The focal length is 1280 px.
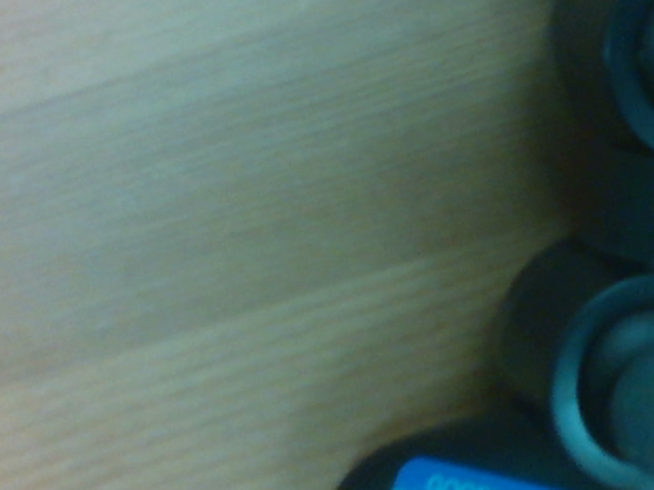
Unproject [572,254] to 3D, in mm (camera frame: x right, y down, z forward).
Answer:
(32, 1, 166)

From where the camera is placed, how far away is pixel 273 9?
192 millimetres

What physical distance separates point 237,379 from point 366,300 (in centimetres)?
2.3

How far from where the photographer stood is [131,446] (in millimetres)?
204

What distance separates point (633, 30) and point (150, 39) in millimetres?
80

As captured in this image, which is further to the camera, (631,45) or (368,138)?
(368,138)

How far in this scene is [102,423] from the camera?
203 millimetres

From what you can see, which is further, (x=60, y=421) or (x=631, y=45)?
(x=60, y=421)

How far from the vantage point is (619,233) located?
0.159 m

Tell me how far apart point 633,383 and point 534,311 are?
19 millimetres

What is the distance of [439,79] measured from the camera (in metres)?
0.194

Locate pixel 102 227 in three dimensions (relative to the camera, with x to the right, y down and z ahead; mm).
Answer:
(-34, -3, 198)

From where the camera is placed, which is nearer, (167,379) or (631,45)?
(631,45)

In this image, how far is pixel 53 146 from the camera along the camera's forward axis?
7.70 inches

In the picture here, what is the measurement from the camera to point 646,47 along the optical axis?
0.141 m

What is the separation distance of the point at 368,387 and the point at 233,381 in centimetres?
2.1

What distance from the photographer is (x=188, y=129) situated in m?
0.195

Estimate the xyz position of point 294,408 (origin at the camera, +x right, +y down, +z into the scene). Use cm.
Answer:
(-0.5, 2.6, 20.3)

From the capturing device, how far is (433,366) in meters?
0.202

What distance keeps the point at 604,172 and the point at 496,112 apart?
36 millimetres

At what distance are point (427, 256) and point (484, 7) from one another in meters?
0.039
